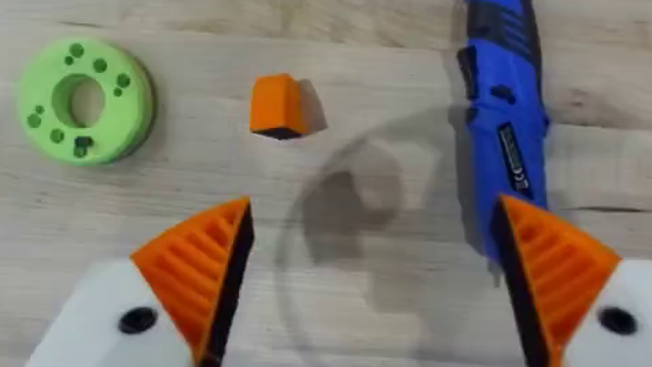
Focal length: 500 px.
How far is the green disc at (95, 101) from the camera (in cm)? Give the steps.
Actual size ~ 9.1 cm
Opposite edges: (18, 101), (153, 101)
Size in pixels = 153 - 18 = 135 px
Distance from the camera = focal length * actual size / size in pixels = 500 * 9.1 / 135 = 33.7 cm
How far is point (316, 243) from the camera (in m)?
0.37
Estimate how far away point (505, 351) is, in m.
0.37
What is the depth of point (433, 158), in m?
0.37
